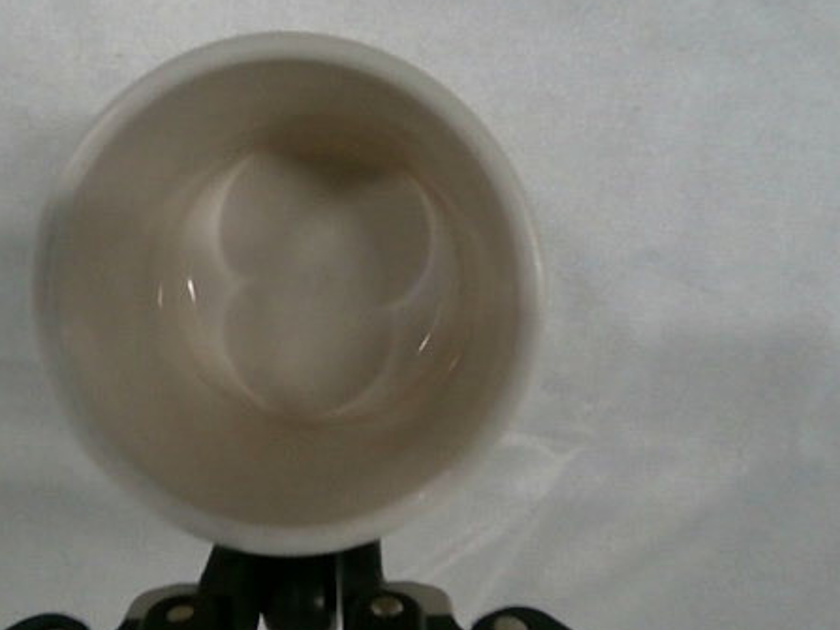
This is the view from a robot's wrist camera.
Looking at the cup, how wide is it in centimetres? 10.9 centimetres
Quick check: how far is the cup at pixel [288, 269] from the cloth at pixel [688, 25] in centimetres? 14.4 centimetres
